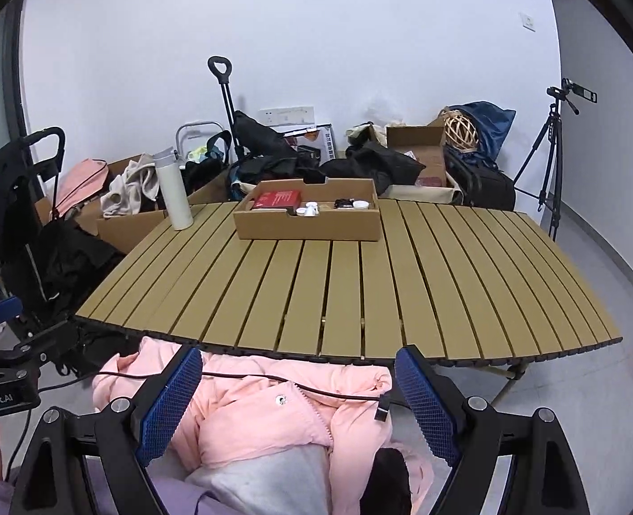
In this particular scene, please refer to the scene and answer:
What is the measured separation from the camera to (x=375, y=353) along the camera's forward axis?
34.4cm

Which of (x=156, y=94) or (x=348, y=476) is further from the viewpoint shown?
(x=156, y=94)

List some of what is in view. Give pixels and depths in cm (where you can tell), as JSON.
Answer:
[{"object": "black stroller", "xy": [22, 219]}, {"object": "tripod", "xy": [555, 147]}, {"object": "pink jacket", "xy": [259, 412], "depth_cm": 24.2}, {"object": "slatted tan table", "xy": [348, 282], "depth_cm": 46.9}, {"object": "shallow cardboard box", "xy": [308, 228], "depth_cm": 56.6}, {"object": "trolley handle", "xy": [220, 69]}]

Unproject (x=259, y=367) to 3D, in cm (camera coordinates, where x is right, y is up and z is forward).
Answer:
(-6.9, -13.4, 31.3)

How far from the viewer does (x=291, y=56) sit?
3.264 ft

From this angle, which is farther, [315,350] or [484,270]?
[484,270]

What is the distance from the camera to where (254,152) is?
102.7cm

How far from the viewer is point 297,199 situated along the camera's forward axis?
70.4cm

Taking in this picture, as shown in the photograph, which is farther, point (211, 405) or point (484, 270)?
point (484, 270)

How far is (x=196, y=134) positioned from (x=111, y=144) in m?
0.638

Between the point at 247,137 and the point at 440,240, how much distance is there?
81.5 centimetres

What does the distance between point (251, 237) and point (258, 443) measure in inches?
17.37

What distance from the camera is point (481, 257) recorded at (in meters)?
0.509

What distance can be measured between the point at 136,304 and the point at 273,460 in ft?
1.290

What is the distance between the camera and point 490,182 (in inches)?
32.84

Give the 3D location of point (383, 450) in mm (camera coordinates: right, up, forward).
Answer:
(73, -197, 228)

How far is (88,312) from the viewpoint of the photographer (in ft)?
1.378

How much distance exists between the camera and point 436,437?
72mm
